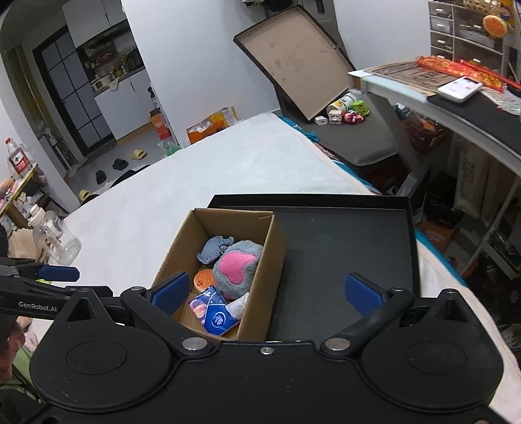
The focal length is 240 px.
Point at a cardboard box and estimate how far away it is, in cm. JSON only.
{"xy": [203, 224], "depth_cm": 43.3}
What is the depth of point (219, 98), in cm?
161.4
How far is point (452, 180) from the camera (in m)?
0.677
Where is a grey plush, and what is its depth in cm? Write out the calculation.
Pixel: (232, 292)
Opposite edges: (225, 298), (243, 240)
Size in the image = sqrt((243 - 225)**2 + (298 - 240)**2) = 61 px
Actual size ~ 9.3 cm
Distance = focal length * actual size / size in the image = 240 * 9.3 / 61 = 36.6 cm
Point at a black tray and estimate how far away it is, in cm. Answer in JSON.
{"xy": [337, 236], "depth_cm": 42.7}
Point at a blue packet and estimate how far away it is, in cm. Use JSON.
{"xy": [208, 307], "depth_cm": 33.9}
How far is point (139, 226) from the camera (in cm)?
59.4
